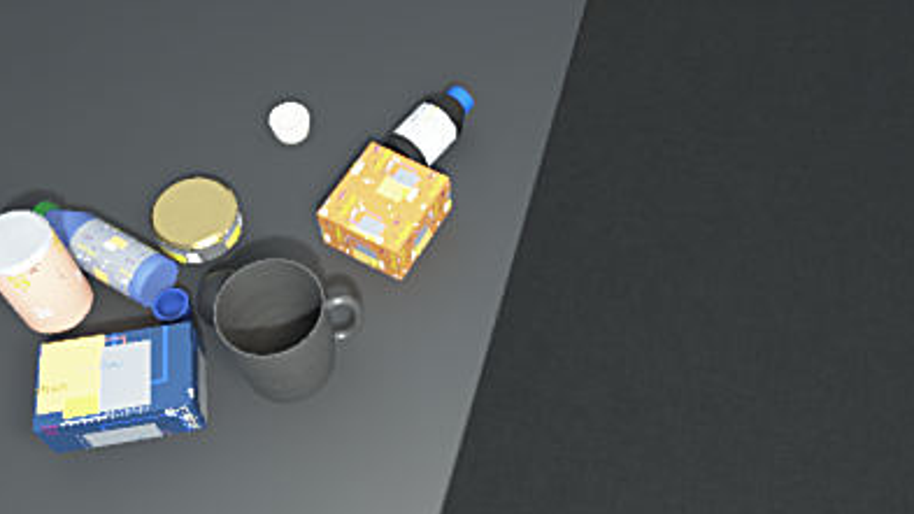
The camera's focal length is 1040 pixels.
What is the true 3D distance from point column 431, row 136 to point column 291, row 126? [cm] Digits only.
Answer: 17
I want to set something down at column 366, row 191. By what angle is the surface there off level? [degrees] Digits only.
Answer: 0
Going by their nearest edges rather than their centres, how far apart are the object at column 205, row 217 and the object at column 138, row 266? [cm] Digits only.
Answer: 1
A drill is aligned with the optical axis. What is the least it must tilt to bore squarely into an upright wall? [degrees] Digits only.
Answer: 60
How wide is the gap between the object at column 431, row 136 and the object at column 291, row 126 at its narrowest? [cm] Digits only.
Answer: 9
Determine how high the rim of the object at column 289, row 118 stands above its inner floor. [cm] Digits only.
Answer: 2
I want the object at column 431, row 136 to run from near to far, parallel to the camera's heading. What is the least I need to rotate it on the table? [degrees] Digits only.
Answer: 41
